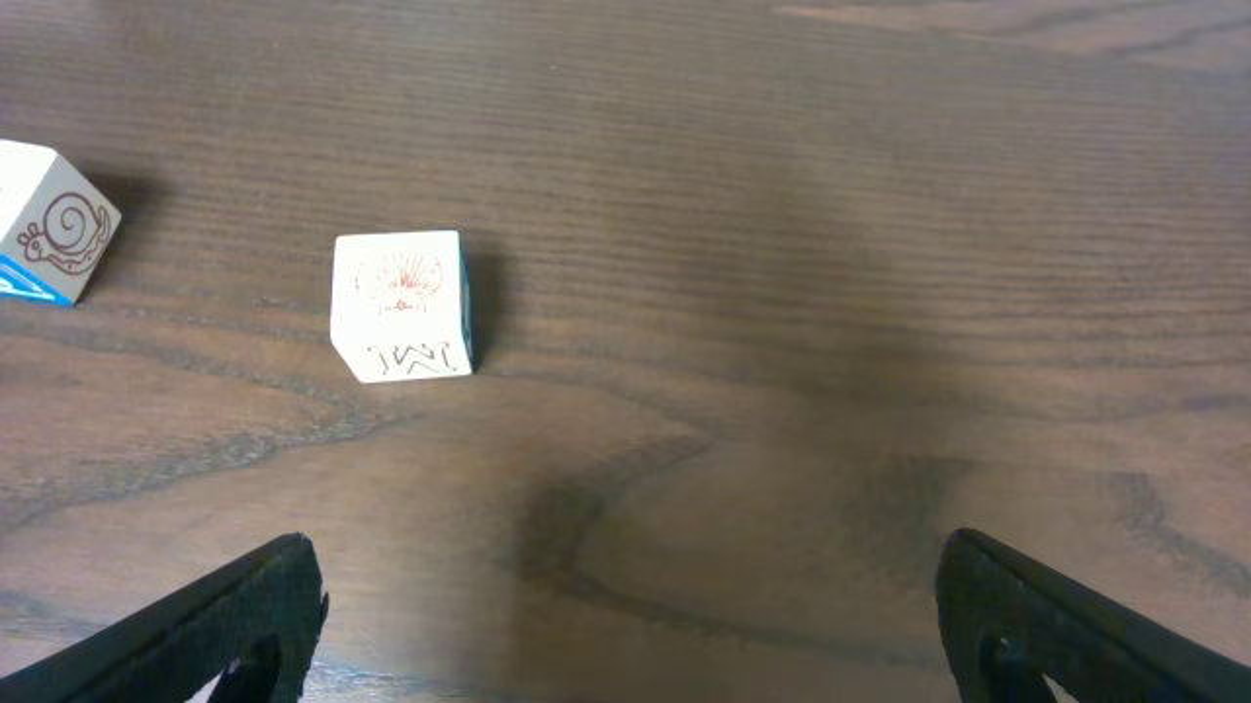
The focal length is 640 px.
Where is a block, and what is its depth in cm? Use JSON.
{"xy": [59, 217], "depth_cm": 16.0}
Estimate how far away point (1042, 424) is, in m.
0.188
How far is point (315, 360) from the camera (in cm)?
17.3
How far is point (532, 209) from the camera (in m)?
0.200
